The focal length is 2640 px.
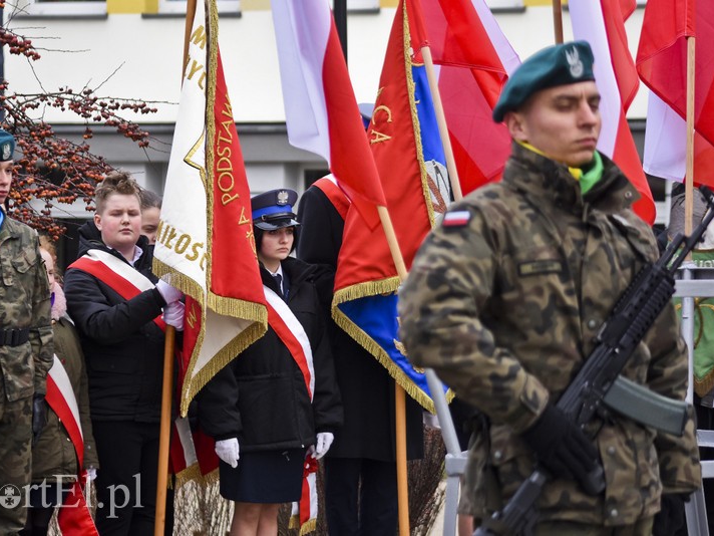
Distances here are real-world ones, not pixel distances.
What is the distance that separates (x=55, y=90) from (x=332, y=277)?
19569 millimetres

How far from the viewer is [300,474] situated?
1154 centimetres

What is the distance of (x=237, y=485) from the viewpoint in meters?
11.3

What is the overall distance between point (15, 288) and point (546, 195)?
4.98 meters

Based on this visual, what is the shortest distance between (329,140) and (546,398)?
568 cm

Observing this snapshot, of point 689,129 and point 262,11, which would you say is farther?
point 262,11

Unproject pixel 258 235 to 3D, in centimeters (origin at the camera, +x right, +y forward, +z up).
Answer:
(-45, 1194, 15)

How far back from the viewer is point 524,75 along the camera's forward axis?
6458 millimetres

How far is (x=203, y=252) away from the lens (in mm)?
11256

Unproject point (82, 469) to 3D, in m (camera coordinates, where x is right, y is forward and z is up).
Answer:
(-1.19, 11.49, -0.87)

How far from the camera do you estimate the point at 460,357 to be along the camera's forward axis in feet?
19.2

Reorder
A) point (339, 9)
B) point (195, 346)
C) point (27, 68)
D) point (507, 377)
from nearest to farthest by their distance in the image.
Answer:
point (507, 377), point (195, 346), point (339, 9), point (27, 68)

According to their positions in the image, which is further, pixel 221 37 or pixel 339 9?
pixel 221 37

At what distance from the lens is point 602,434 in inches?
245

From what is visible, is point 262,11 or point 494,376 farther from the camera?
point 262,11

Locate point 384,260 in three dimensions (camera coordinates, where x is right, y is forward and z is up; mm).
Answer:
(123, 11797, 34)

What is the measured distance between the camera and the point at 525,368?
6.20m

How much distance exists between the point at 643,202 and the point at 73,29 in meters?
19.1

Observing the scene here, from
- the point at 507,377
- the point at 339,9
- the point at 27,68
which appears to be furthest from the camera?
the point at 27,68

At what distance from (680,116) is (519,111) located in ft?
21.6

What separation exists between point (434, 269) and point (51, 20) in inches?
1005

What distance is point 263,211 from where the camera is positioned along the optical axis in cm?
1197

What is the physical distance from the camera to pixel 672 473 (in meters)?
6.60
